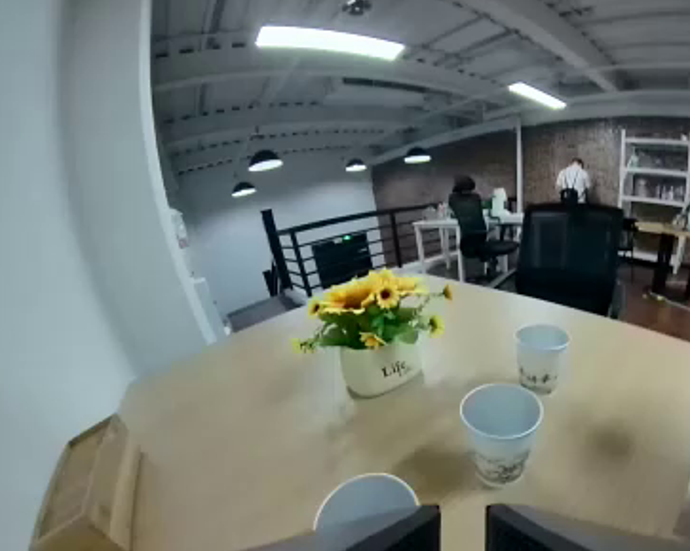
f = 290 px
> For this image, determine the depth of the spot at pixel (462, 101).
~3.94 m
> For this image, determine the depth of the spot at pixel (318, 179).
~6.47 m
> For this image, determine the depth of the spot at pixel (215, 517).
~0.26 m
